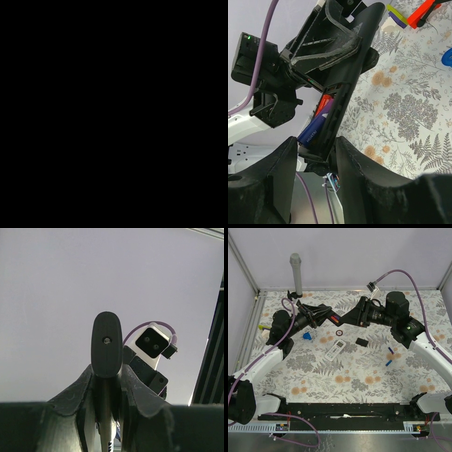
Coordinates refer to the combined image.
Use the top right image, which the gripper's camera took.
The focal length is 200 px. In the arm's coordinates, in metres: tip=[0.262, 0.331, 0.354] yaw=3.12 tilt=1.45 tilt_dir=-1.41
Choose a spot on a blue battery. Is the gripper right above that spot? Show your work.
Blue battery: pixel (316, 129)
Going straight down, the gripper lands at: (316, 139)
Offset right in the image ≈ 0.001 m
Offset up in the image ≈ 0.007 m
Image right, in the arm's axes = (cos(yaw), sin(yaw)) = (cos(3.12), sin(3.12)) = (-1.000, 0.022)
Image up, in the arm's axes = (-sin(yaw), cos(yaw)) = (-0.022, -1.000)
Move = offset right × image right + offset up × image up = 0.001 × (-1.000, 0.022) + 0.007 × (-0.022, -1.000) = (-0.001, -0.007) m
New position = tip + move = (0.262, 0.331) + (-0.001, -0.007) = (0.261, 0.324) m
Length of the move = √((-0.001)² + (-0.007)²) = 0.007 m
Lined up (within 0.02 m)? 0.007 < 0.02, so yes
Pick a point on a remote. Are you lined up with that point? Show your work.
Remote: pixel (350, 91)
Going straight down, the gripper lands at: (316, 139)
Offset right in the image ≈ 0.024 m
Offset up in the image ≈ 0.034 m
Image right, in the arm's axes = (cos(yaw), sin(yaw)) = (cos(3.12), sin(3.12)) = (-1.000, 0.022)
Image up, in the arm's axes = (-sin(yaw), cos(yaw)) = (-0.022, -1.000)
Move = offset right × image right + offset up × image up = 0.024 × (-1.000, 0.022) + 0.034 × (-0.022, -1.000) = (-0.025, -0.033) m
New position = tip + move = (0.262, 0.331) + (-0.025, -0.033) = (0.237, 0.298) m
Length of the move = √((-0.025)² + (-0.033)²) = 0.041 m
Lined up (within 0.02 m)? 0.041 ≥ 0.02, so no
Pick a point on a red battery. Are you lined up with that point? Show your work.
Red battery: pixel (323, 103)
Going straight down, the gripper lands at: (316, 139)
Offset right in the image ≈ 0.000 m
Offset up in the image ≈ 0.032 m
Image right, in the arm's axes = (cos(yaw), sin(yaw)) = (cos(3.12), sin(3.12)) = (-1.000, 0.022)
Image up, in the arm's axes = (-sin(yaw), cos(yaw)) = (-0.022, -1.000)
Move = offset right × image right + offset up × image up = 0.000 × (-1.000, 0.022) + 0.032 × (-0.022, -1.000) = (-0.001, -0.032) m
New position = tip + move = (0.262, 0.331) + (-0.001, -0.032) = (0.261, 0.299) m
Length of the move = √((-0.001)² + (-0.032)²) = 0.032 m
Lined up (within 0.02 m)? 0.032 ≥ 0.02, so no
